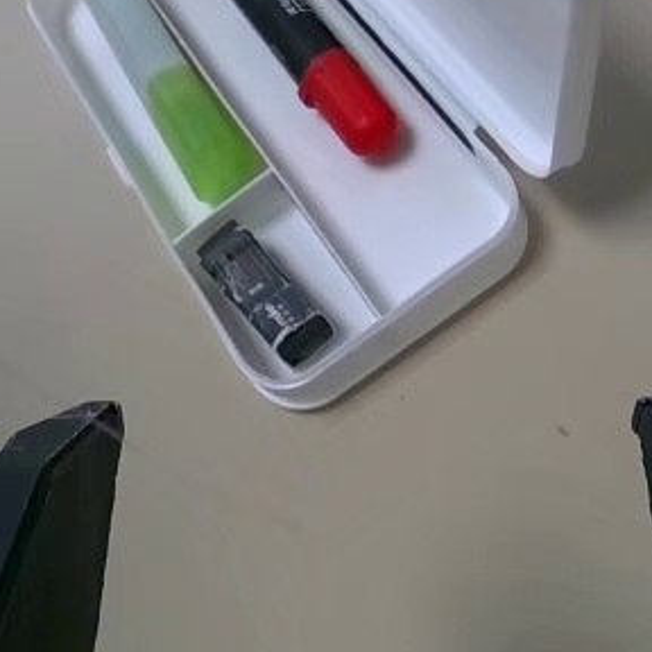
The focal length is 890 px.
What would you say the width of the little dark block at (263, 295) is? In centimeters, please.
Approx. 1.7 cm
